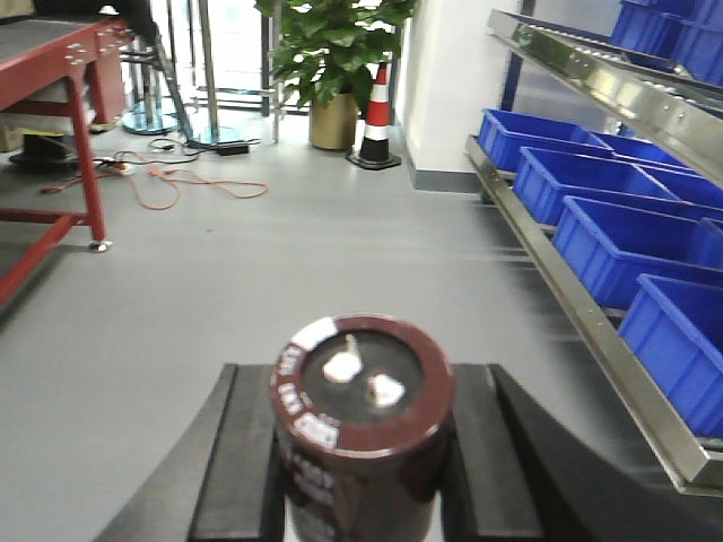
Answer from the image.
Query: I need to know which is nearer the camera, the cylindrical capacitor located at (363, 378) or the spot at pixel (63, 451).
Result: cylindrical capacitor located at (363, 378)
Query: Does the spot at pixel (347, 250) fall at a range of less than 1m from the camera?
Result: no
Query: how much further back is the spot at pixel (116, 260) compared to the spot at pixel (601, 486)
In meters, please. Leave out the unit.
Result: 2.07
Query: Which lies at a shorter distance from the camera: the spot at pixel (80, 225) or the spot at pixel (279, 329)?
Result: spot at pixel (279, 329)
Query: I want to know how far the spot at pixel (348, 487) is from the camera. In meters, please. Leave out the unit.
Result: 0.09
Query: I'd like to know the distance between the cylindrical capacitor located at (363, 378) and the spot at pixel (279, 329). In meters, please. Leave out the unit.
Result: 1.78
